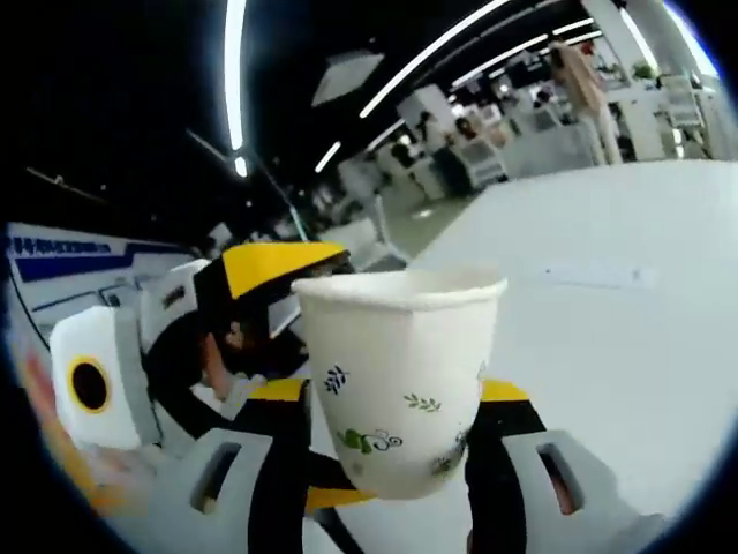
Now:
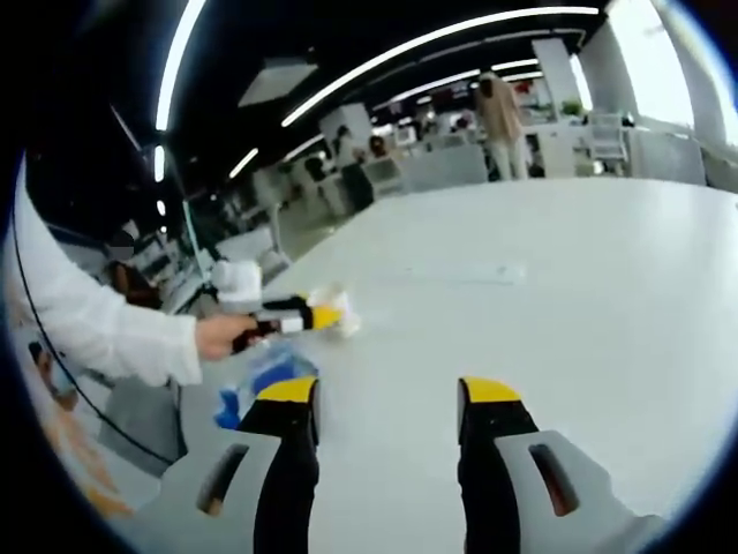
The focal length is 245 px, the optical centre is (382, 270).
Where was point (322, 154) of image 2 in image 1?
[405, 139]
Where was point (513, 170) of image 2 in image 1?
[603, 142]
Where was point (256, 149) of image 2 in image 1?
[338, 142]
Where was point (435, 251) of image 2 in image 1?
[566, 248]
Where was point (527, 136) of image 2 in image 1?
[609, 105]
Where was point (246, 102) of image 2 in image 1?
[319, 100]
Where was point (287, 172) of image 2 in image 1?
[373, 160]
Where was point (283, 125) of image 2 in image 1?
[361, 116]
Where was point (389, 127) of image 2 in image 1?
[471, 107]
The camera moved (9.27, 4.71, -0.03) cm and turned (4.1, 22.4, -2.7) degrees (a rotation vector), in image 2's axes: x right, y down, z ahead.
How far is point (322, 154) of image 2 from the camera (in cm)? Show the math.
In image 1: (405, 139)
Lens distortion: too large to triangulate
Depth ≈ 449.5 cm
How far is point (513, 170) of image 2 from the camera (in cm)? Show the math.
In image 1: (603, 142)
Lens distortion: too large to triangulate
Depth ≈ 220.9 cm
